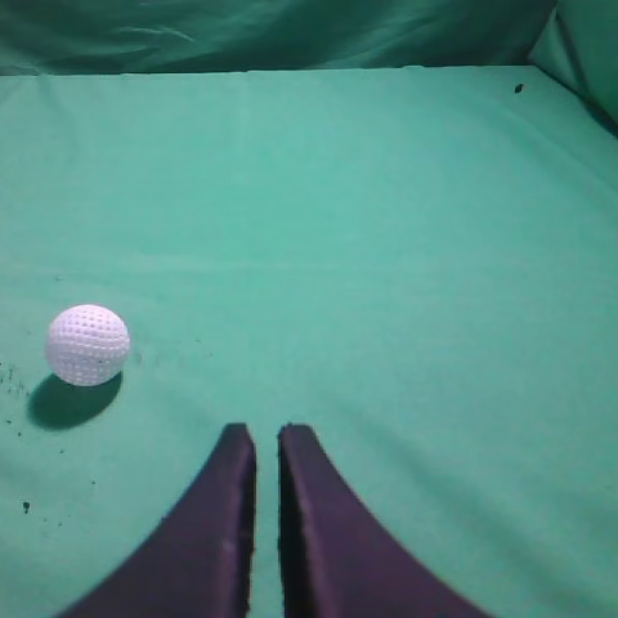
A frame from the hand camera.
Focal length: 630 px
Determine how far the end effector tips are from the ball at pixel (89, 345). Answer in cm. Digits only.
19.0
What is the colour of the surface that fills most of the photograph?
The surface is green.
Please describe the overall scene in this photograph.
A pale pink, textured ball rests on the left side of a broad green surface, casting a dark shadow beneath it. Two dark gripper fingers extend into view from the bottom of the picture. The surface is otherwise largely empty apart from a few small dark specks, and darker green material is visible along the top.
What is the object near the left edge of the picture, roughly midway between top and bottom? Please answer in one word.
Ball
